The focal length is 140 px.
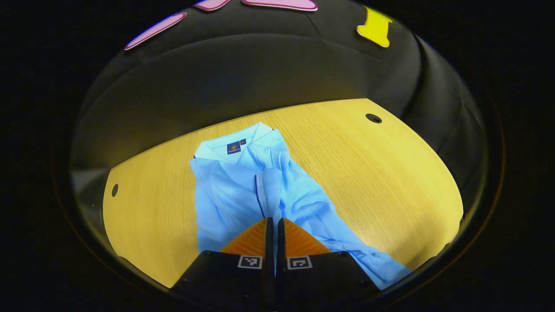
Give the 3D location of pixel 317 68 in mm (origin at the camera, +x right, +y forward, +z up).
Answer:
(97, 251, 241)

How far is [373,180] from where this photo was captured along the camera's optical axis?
0.646 ft

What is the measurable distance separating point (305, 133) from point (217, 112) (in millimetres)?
217

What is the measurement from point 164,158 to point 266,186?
0.961ft

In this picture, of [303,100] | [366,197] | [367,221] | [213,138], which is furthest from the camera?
[303,100]

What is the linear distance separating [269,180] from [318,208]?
0.08 metres

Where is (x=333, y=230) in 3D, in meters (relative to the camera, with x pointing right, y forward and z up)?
(0.070, 0.139, -0.100)

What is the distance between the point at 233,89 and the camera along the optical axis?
252 millimetres

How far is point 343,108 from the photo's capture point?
0.35 metres

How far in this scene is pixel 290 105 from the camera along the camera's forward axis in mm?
355

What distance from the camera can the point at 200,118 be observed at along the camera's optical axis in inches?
11.57

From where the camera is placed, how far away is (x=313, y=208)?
165 millimetres

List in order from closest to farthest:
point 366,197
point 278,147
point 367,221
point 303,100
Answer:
point 367,221 → point 366,197 → point 278,147 → point 303,100

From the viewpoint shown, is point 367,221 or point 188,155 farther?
point 188,155

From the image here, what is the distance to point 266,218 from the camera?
137mm

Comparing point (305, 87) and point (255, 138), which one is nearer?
point (255, 138)

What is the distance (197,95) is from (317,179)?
0.30m

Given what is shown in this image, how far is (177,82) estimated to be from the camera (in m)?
0.18

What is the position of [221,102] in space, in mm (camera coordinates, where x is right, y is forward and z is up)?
(-124, 275, 143)

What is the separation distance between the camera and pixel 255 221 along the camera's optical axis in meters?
0.16

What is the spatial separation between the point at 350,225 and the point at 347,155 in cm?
14.5

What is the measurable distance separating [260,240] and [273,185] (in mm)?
96

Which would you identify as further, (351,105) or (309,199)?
(351,105)
